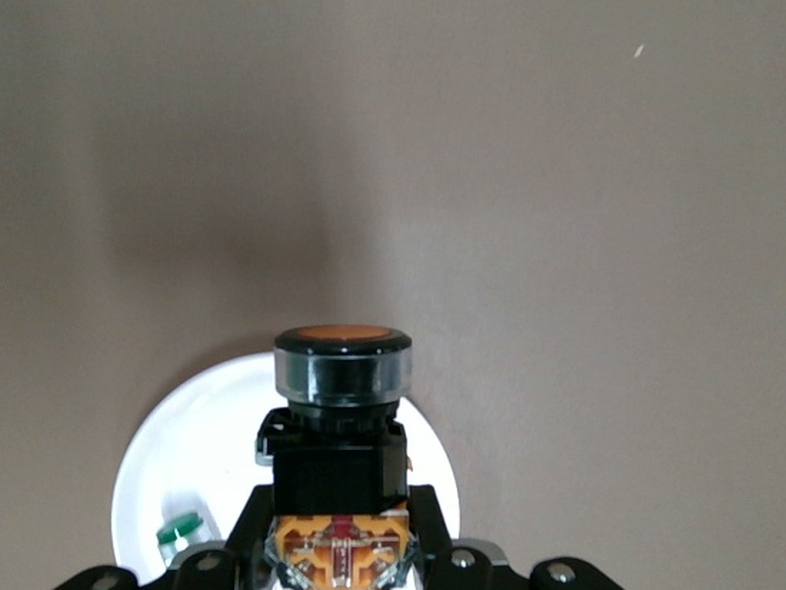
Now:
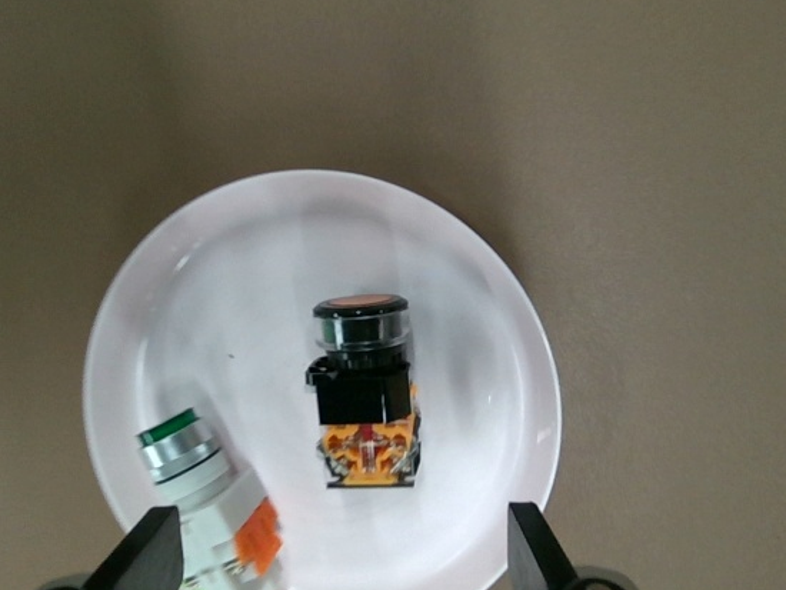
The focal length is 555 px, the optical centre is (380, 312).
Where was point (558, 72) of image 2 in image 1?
[470, 297]
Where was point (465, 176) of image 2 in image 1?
hidden
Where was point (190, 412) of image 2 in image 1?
[195, 514]
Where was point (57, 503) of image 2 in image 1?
[61, 581]
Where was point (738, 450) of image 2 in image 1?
[565, 547]
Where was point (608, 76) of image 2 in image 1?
[501, 304]
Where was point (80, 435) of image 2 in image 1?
[89, 526]
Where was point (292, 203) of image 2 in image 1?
hidden
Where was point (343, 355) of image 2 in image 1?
moved
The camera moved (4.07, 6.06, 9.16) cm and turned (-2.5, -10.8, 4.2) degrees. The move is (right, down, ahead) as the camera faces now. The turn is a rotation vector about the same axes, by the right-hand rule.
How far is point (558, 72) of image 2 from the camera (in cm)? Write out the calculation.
Match in image 1: (470, 297)
Lens distortion: small
With the camera's turn undone = (470, 297) rotated by (2.5, 10.8, -4.2) degrees = (580, 260)
Disparity in y = 260 - 72 = 188 px
Pixels from centre = 260 - 312 = -52 px
Depth = (focal length · move down - pixels from centre · move ahead) / disparity = (555 · 6.06 - (-52) · 9.16) / 188 = (3363.3 - (-476.32)) / 188 = 3839.62 / 188 = 20.4 cm
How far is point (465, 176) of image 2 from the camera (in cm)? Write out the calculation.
Match in image 1: hidden, so can't triangulate
Depth by eye ≈ 20.9 cm
